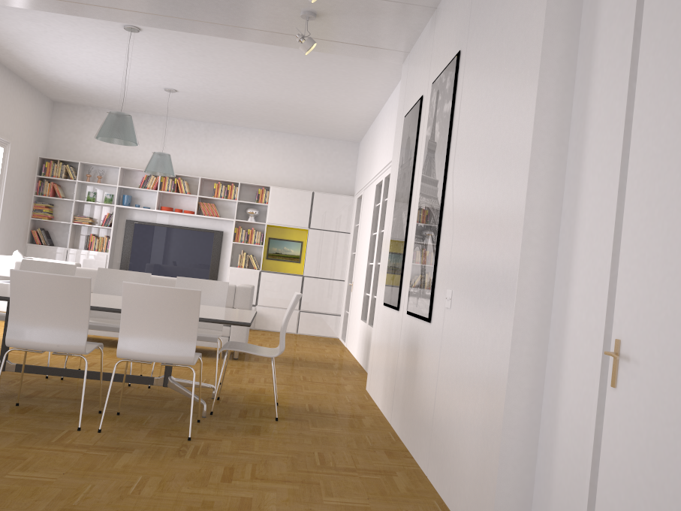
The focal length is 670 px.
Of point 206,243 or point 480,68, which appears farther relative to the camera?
point 206,243

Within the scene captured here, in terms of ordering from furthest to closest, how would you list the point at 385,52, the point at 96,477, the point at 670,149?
1. the point at 385,52
2. the point at 96,477
3. the point at 670,149

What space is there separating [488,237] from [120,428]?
2594 millimetres

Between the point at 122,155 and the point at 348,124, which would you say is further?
the point at 122,155

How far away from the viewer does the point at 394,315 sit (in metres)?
5.59

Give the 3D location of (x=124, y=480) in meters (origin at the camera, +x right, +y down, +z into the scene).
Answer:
(-1.06, 1.10, 3.29)

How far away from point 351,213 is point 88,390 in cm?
696

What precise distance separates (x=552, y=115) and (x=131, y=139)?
529 cm

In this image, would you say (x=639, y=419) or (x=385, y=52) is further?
(x=385, y=52)

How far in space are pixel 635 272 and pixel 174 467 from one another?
8.43 feet

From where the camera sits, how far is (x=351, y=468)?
392 cm

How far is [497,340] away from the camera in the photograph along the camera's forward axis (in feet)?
9.75

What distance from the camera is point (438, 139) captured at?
15.0 feet

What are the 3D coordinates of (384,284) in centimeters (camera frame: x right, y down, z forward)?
(41, 27, 634)

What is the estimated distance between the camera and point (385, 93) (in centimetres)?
858

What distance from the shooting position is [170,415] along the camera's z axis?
4715 millimetres

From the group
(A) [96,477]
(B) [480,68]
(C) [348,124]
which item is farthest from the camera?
(C) [348,124]

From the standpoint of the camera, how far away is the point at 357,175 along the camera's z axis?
11.7 m

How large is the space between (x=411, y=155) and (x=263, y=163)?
660cm

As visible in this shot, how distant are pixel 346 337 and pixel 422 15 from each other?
592 cm

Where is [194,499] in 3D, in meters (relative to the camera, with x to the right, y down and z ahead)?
(-0.68, 1.14, 3.14)

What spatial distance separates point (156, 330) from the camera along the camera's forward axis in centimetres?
412

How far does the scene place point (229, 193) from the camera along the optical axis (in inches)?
452
